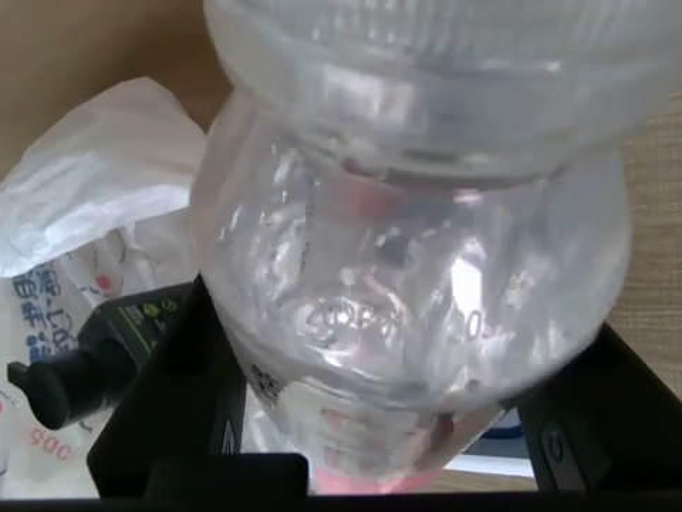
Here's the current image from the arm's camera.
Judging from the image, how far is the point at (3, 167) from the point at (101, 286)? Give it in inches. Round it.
about 8 inches

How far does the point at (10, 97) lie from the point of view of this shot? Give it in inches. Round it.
about 16 inches

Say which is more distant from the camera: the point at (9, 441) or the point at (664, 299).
the point at (9, 441)

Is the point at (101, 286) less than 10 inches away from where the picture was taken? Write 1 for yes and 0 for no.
0

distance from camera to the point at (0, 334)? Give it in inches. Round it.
about 14 inches

